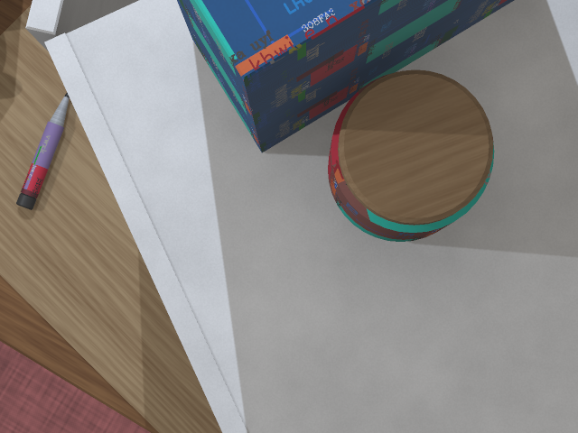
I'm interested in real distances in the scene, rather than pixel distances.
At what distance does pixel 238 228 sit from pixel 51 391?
3.876ft

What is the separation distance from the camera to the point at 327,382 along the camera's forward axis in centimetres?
67.9

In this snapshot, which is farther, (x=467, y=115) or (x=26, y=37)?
(x=26, y=37)

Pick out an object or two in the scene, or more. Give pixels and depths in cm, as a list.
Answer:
- marker (43, 157): 112.3 cm

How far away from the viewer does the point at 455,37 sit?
689 mm

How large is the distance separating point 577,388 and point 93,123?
0.820 ft

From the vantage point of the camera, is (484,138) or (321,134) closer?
(484,138)

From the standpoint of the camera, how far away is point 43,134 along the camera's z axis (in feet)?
3.694

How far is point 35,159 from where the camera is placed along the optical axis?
1.124m

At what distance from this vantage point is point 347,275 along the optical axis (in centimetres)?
68.2

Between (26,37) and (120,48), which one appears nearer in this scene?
(120,48)

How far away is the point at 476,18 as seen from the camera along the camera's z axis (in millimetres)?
671

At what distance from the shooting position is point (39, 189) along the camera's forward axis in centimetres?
112.6

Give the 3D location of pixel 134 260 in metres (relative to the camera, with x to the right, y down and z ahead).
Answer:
(-0.116, 0.033, 1.130)

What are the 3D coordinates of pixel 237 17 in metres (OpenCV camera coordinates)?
(-0.016, -0.062, 0.472)

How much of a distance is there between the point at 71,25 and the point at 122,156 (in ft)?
0.264

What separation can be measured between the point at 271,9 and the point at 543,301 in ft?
0.859

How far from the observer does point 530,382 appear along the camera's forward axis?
67.8cm
